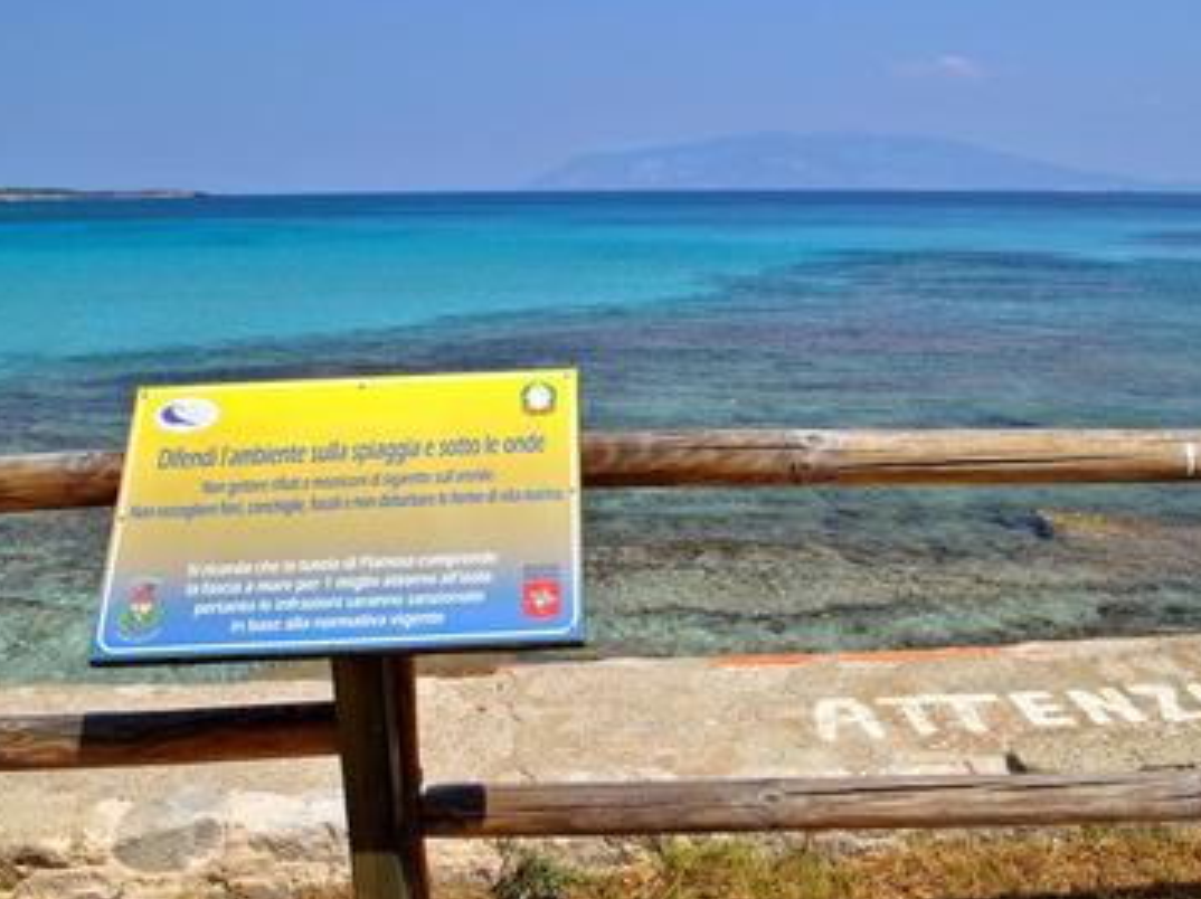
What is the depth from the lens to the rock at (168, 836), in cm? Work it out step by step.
Opposite edges: (116, 843), (219, 843)
Real size across the view ≈ 30.3 cm
Apparent size = 219 − 116 = 103 px
Focal length ≈ 1310 px
Depth = focal length × real size / apparent size = 1310 × 30.3 / 103 = 385.4 cm
